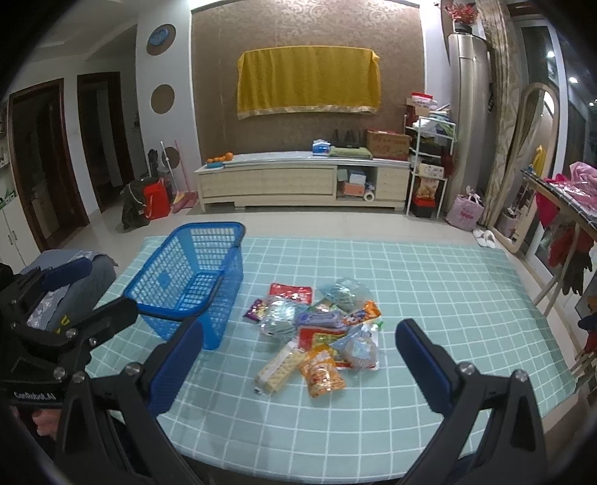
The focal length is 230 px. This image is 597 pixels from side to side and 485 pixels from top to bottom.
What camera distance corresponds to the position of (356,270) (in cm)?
53.5

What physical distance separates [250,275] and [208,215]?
4.924 ft

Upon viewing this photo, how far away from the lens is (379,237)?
57.76 inches

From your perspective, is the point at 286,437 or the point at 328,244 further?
the point at 328,244

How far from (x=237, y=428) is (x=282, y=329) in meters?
0.183

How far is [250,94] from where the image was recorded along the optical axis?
4.951 ft

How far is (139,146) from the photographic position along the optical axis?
2485 millimetres

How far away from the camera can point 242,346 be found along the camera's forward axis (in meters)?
0.371

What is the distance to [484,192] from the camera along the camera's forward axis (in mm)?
1471

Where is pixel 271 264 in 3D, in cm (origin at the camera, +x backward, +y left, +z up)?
(-56.1, 7.3, -2.6)

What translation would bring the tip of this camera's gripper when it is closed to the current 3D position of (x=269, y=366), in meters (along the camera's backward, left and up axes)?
(-0.189, 0.049, -0.136)

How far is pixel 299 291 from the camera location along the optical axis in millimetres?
471

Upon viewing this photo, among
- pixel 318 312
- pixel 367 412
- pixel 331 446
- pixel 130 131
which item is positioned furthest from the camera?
pixel 130 131

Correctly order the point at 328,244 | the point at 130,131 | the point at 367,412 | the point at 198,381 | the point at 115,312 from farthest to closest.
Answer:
1. the point at 130,131
2. the point at 328,244
3. the point at 198,381
4. the point at 367,412
5. the point at 115,312

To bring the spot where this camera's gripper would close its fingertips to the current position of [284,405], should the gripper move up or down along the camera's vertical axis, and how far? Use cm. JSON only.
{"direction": "down", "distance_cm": 18.8}

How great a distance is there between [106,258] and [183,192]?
1592mm

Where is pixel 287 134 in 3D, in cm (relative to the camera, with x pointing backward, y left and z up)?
(-178.5, 11.2, 103.0)

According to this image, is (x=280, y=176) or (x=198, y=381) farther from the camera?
(x=280, y=176)

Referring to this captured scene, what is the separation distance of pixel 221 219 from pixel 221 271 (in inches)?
59.42

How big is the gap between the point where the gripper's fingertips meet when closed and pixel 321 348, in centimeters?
25.7

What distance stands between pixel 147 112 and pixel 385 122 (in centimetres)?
229.5

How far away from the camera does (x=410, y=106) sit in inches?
56.56

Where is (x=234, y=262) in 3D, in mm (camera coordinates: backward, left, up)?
(-409, 121, -17)

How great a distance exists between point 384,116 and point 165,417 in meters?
2.180

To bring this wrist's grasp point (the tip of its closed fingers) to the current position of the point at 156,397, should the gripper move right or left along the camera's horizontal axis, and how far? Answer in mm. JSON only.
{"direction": "left", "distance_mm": 51}

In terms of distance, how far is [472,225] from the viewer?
148.2 centimetres

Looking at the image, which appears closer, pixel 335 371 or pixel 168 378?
pixel 168 378
